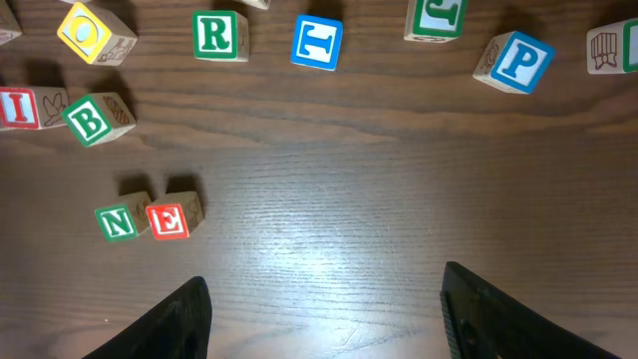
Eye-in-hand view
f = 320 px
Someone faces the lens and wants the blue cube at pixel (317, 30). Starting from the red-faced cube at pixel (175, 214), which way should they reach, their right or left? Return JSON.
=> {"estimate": "left"}
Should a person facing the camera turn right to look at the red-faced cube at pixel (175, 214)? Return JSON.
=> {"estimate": "yes"}
